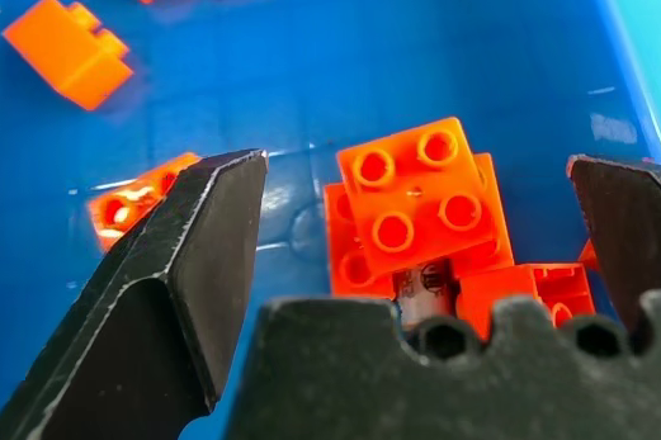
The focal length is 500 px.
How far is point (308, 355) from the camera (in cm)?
4.8
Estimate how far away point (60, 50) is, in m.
0.146
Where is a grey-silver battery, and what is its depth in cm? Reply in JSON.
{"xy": [423, 287], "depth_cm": 12.2}
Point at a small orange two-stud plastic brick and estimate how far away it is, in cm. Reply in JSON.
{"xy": [76, 56], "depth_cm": 14.6}
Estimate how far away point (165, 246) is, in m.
0.064
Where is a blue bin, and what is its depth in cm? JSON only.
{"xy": [586, 4], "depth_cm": 15.6}
